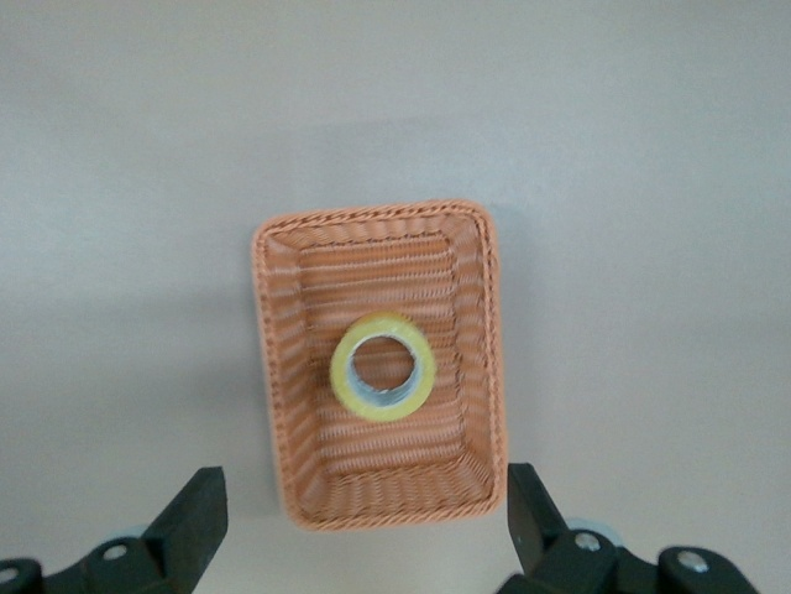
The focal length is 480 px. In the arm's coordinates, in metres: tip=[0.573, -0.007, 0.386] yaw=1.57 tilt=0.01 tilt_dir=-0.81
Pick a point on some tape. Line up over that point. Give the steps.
Tape: at (384, 366)
Going straight down, the gripper lands at: (387, 314)
Gap right in the picture ≈ -0.004 m
Gap up in the picture ≈ -0.066 m
Picture right, in the arm's axes = (cos(yaw), sin(yaw)) = (cos(1.57), sin(1.57)) = (0.001, 1.000)
Picture up, in the arm's axes = (-sin(yaw), cos(yaw)) = (-1.000, 0.001)
Move = gap right × picture right + gap up × picture up = -0.004 × (0.001, 1.000) + (-0.066) × (-1.000, 0.001) = (0.066, -0.004) m
Goal = tip + move = (0.573, -0.007) + (0.066, -0.004) = (0.639, -0.011) m
Length of the move = √(0.066² + (-0.004)²) = 0.066 m
Lined up before the move (within 0.02 m)? 0.066 ≥ 0.02, so no
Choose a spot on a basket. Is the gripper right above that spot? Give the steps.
Basket: at (396, 484)
Going straight down, the gripper lands at: (387, 314)
Gap right in the picture ≈ 0.007 m
Gap up in the picture ≈ -0.201 m
Picture right, in the arm's axes = (cos(yaw), sin(yaw)) = (cos(1.57), sin(1.57)) = (0.001, 1.000)
Picture up, in the arm's axes = (-sin(yaw), cos(yaw)) = (-1.000, 0.001)
Move = gap right × picture right + gap up × picture up = 0.007 × (0.001, 1.000) + (-0.201) × (-1.000, 0.001) = (0.201, 0.007) m
Goal = tip + move = (0.573, -0.007) + (0.201, 0.007) = (0.774, 0.000) m
Length of the move = √(0.201² + 0.007²) = 0.201 m
Lined up (within 0.02 m)? 0.201 ≥ 0.02, so no
